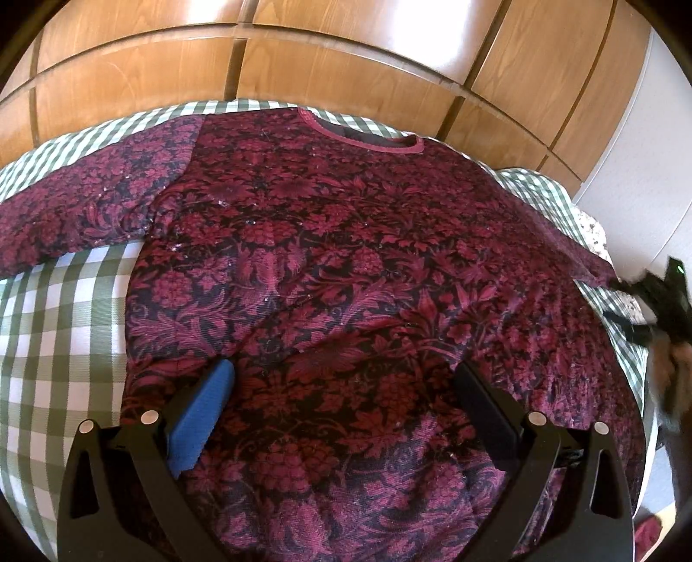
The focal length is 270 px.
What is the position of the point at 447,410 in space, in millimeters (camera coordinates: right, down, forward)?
(45, 55, 104)

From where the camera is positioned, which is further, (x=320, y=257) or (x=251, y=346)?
(x=320, y=257)

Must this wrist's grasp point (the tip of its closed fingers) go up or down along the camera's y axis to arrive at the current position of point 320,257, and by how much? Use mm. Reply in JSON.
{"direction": "up", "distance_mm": 51}

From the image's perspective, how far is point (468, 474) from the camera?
0.280ft

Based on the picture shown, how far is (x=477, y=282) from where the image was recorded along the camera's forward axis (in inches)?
6.50

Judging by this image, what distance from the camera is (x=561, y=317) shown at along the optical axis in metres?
0.19

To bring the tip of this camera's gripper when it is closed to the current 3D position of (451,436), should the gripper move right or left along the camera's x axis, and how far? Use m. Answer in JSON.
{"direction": "right", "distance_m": 0.046}

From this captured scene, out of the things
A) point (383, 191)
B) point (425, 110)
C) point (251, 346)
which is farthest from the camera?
point (425, 110)

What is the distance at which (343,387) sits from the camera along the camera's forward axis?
99 millimetres

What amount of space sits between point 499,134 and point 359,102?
0.34 m

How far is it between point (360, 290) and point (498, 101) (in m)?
0.53

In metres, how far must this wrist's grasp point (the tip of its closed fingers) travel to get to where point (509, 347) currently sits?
0.10

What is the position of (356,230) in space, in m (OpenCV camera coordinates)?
(0.006, -0.035, 0.160)

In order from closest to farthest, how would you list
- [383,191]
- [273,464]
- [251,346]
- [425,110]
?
[273,464] < [251,346] < [383,191] < [425,110]

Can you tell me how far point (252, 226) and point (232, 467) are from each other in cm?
11.7

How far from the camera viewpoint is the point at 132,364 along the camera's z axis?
80 millimetres

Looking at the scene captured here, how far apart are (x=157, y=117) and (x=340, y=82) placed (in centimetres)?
24.8

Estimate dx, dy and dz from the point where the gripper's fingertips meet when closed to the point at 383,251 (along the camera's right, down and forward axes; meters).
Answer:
(0.022, -0.056, 0.025)

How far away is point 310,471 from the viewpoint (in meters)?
0.07

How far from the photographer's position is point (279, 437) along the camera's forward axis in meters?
0.08

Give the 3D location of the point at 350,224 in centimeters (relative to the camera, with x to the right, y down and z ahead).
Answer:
(0.2, -3.9, 16.3)

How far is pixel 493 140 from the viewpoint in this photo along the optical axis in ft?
1.49

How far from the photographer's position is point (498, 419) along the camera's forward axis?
2.93 inches

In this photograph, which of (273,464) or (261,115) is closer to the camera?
(273,464)

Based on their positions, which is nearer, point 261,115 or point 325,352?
point 325,352

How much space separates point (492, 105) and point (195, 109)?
0.51 metres
